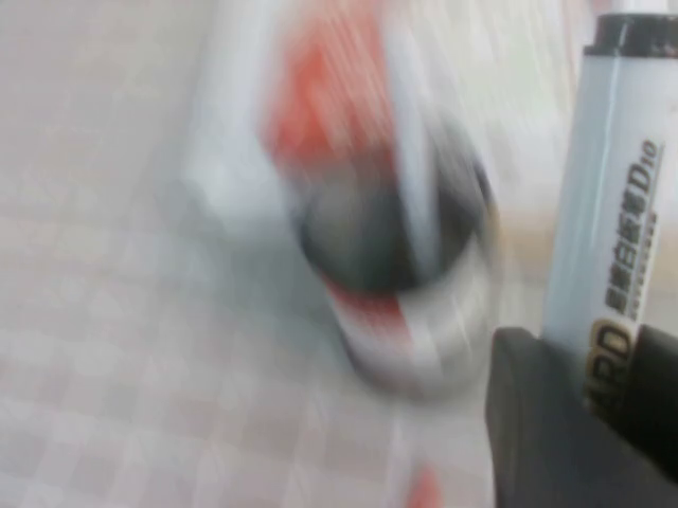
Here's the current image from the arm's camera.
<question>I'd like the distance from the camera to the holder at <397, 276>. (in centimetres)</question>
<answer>28.8</answer>
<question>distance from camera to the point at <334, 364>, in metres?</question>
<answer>0.379</answer>
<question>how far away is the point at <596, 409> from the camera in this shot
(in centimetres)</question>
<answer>8.6</answer>
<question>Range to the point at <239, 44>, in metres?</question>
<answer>0.461</answer>
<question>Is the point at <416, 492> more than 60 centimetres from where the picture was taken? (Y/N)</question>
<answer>N</answer>
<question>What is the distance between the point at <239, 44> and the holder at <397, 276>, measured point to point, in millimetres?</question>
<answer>256</answer>
